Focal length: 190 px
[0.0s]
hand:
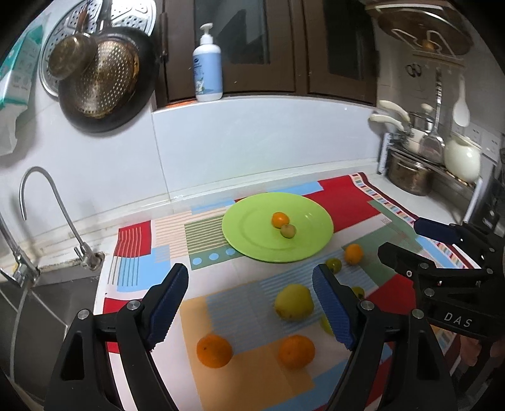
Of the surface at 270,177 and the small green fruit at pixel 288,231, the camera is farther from the surface at 270,177.
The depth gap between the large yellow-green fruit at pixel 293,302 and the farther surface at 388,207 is 22 centimetres.
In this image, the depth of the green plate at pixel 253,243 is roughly 34 centimetres.
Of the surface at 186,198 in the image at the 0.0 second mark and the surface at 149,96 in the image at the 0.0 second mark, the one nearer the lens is the surface at 149,96 in the image at the 0.0 second mark.
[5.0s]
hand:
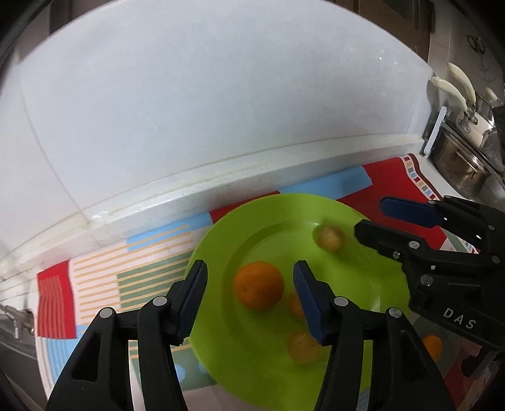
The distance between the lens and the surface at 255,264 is 15 centimetres.
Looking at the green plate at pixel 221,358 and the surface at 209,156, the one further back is the surface at 209,156.
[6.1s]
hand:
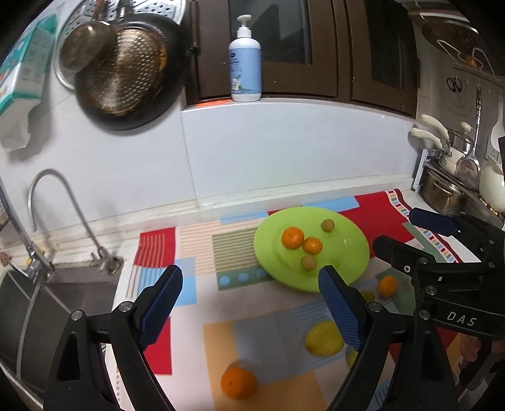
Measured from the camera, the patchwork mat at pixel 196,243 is 38 centimetres away.
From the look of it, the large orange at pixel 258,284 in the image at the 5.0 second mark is 14 centimetres from the camera.
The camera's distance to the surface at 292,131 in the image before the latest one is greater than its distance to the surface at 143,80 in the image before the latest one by 10 centimetres.
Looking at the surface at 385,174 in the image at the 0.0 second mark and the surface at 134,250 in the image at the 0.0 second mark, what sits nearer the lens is the surface at 134,250 in the image at the 0.0 second mark.
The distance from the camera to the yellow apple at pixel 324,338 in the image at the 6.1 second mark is 18 centimetres.
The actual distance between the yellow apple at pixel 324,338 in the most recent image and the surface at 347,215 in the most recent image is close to 32 centimetres.
